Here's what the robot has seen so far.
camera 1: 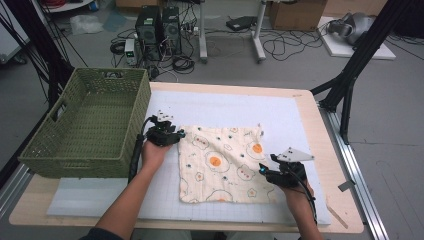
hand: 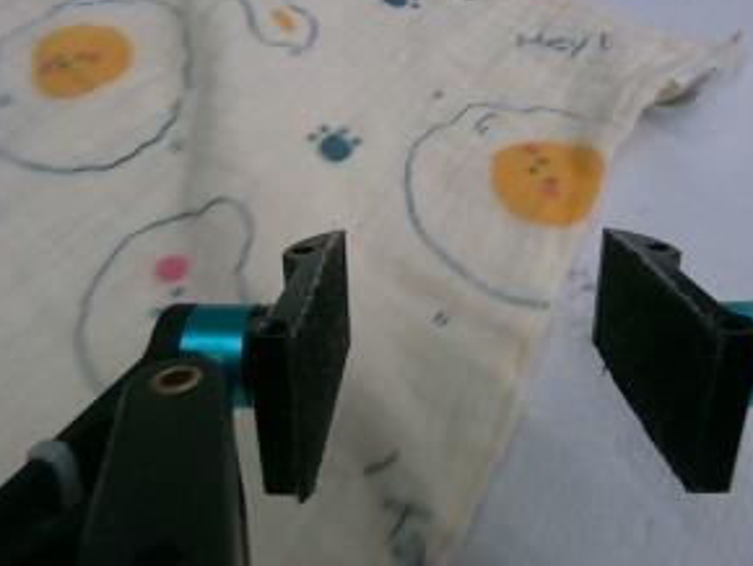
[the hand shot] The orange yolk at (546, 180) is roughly 3.4cm across.
